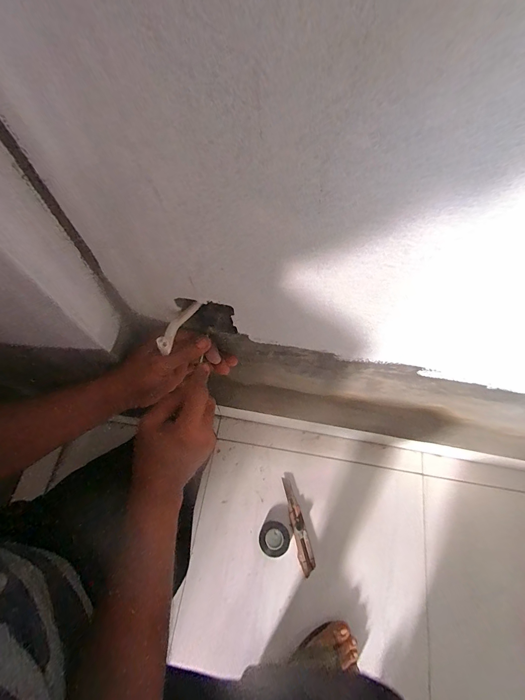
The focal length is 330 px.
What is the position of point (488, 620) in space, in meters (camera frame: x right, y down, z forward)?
(0.513, 0.613, 0.739)

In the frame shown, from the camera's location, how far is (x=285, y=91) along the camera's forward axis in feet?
0.489

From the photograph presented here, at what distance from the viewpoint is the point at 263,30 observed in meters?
0.133

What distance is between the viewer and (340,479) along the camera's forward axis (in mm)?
770

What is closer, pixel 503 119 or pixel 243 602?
pixel 503 119

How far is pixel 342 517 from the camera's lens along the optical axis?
74.1cm

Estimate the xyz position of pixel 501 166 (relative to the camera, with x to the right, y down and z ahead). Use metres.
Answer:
(0.119, -0.092, 0.163)

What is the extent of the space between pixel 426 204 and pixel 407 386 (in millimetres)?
309

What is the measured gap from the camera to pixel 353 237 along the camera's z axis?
22.1 cm

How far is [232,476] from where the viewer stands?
2.538 feet

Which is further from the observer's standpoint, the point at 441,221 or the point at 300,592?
the point at 300,592

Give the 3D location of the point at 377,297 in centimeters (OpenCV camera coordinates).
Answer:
(9.8, -4.5, 27.6)

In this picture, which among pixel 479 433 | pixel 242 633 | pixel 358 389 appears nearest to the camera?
pixel 358 389

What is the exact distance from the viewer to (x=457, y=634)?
75.5cm

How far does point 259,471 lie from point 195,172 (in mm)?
706

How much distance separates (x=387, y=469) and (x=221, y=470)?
0.400 meters

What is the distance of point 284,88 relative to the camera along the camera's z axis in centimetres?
14.8

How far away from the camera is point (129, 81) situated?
0.523ft

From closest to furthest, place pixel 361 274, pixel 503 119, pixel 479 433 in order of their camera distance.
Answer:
pixel 503 119 → pixel 361 274 → pixel 479 433

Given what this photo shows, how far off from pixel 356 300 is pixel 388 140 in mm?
141

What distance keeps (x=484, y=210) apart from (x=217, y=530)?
75.9cm

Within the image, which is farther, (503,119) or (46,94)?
(46,94)

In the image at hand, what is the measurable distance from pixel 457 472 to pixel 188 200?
2.802 ft
